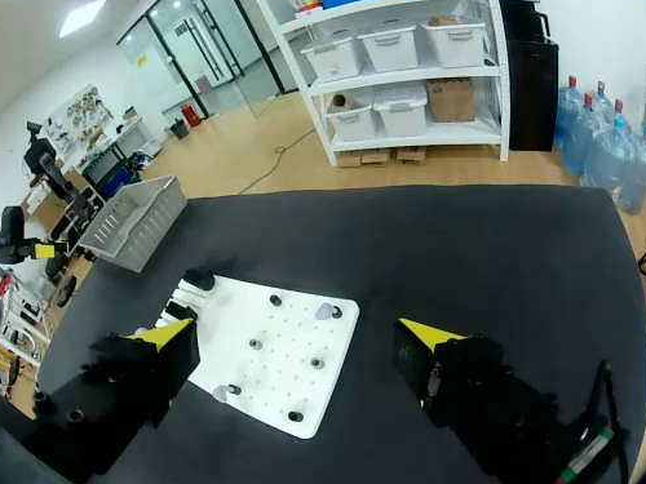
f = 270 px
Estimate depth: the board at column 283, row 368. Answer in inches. The board at column 283, row 368 appears at a camera distance of 10.6 in.
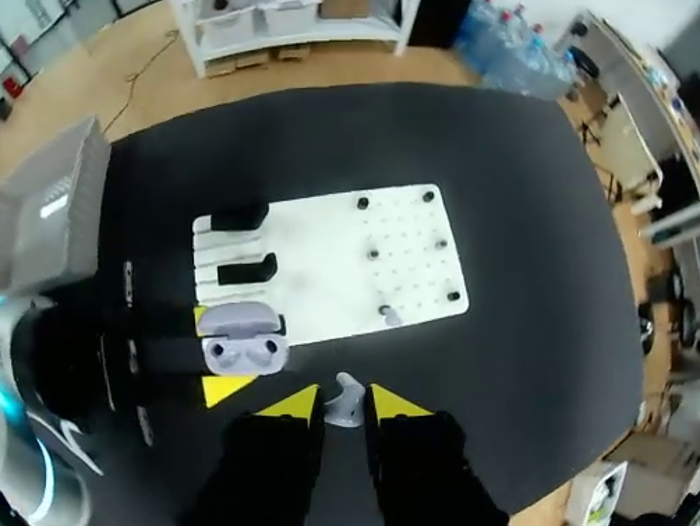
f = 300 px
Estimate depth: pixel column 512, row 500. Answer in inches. Pixel column 512, row 500 appears at a camera distance of 10.2 in.
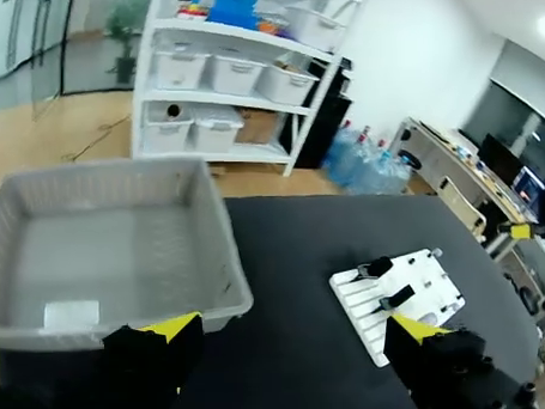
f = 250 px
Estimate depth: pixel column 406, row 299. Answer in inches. Pixel column 406, row 299 appears at a camera distance of 12.8 in.
